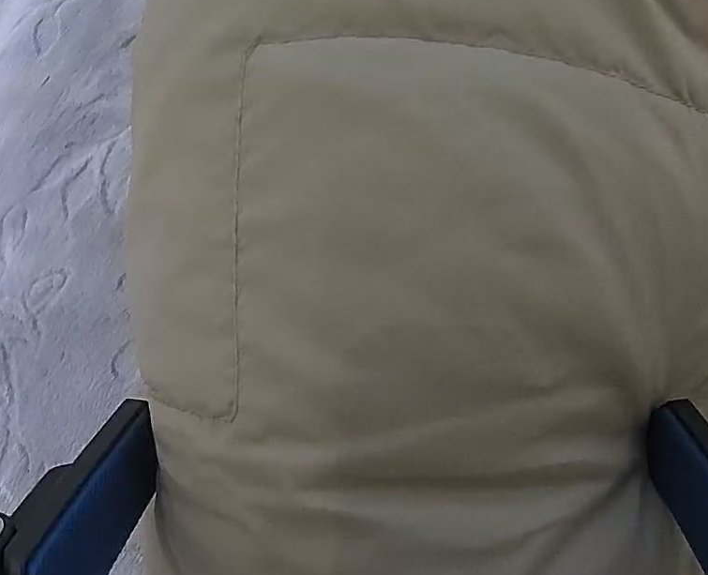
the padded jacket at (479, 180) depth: 3 in
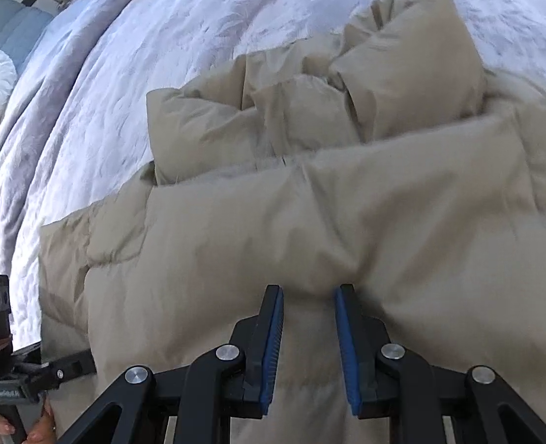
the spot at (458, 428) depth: 2 in
